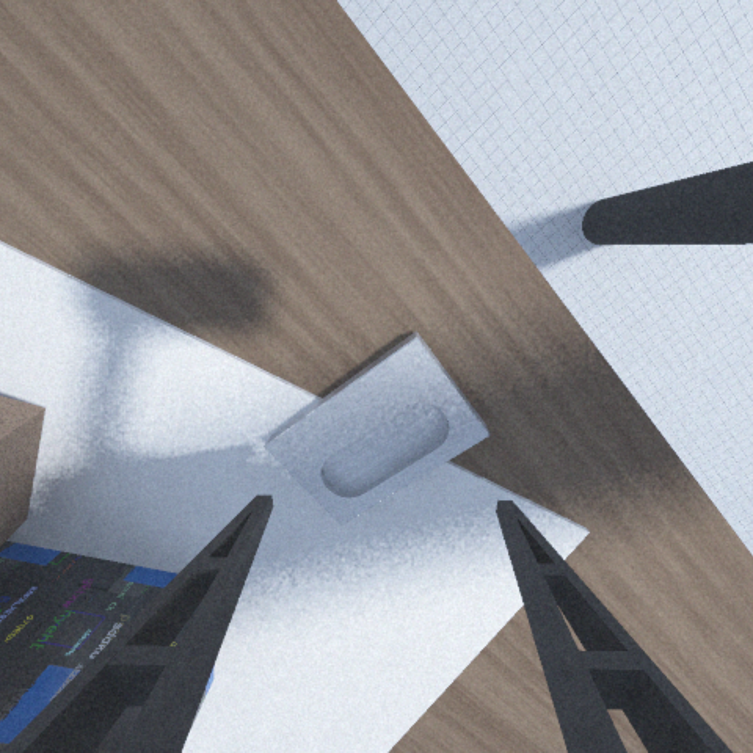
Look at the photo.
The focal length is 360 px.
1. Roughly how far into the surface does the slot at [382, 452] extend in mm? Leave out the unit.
4
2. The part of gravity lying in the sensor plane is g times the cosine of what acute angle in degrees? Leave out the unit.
69
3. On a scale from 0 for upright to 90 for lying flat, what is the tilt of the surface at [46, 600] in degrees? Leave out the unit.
0
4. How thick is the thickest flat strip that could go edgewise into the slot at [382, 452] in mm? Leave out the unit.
20
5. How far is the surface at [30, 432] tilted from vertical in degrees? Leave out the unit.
13
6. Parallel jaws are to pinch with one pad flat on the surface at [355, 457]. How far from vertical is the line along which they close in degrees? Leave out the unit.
0
